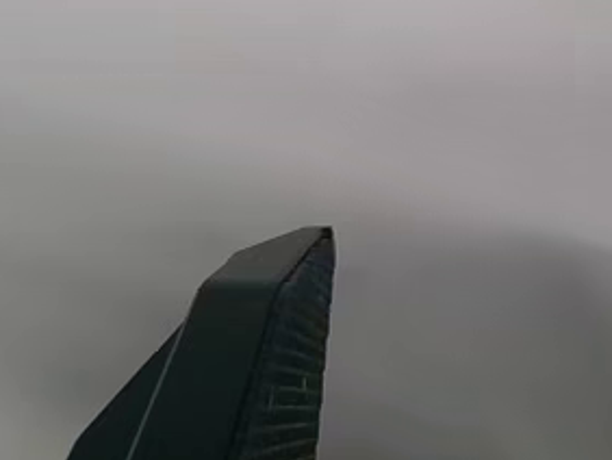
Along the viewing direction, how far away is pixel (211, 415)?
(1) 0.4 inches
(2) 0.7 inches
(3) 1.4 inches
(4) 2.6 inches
(4) 2.6 inches
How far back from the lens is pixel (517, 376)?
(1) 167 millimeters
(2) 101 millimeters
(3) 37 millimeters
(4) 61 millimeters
(2) 101 millimeters
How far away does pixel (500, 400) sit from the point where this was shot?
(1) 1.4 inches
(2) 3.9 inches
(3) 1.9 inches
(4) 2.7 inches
(2) 3.9 inches
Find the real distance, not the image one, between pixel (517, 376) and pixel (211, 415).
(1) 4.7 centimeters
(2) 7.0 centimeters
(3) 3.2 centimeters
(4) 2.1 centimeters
(1) 4.7 centimeters
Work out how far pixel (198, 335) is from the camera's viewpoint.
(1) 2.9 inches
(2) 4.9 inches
(1) 2.9 inches
